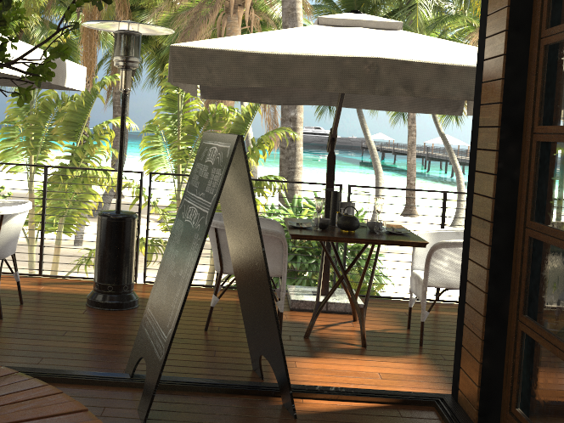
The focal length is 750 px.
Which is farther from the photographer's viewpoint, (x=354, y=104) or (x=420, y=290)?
(x=354, y=104)

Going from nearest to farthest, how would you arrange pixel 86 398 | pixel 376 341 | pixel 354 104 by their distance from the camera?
pixel 86 398 < pixel 376 341 < pixel 354 104

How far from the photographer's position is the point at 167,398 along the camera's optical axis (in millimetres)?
3961

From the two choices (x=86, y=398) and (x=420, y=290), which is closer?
(x=86, y=398)

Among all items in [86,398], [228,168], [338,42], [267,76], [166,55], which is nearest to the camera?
[228,168]

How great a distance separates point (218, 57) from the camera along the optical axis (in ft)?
13.8

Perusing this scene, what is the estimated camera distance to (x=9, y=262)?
17509mm

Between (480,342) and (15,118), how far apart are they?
9.94 meters

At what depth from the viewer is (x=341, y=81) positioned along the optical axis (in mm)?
4266

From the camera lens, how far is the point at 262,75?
4.24 metres

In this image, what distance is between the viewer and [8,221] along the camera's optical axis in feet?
16.9

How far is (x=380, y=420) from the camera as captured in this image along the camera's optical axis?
3.91 metres

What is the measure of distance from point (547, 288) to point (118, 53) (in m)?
3.56

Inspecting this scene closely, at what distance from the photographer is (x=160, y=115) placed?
12.7 meters

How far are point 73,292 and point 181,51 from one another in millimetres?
2732

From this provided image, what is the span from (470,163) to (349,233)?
4.32 ft

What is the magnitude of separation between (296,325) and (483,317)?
2.05 metres

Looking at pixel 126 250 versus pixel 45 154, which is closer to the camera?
pixel 126 250

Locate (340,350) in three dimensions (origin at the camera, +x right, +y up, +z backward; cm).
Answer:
(38, -92, -508)

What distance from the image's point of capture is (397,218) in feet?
121

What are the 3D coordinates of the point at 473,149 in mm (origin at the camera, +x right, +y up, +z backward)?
(1030, 338, -4089)

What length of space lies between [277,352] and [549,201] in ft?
4.91

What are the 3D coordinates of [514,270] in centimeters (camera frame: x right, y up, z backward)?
(113, -29, -376)
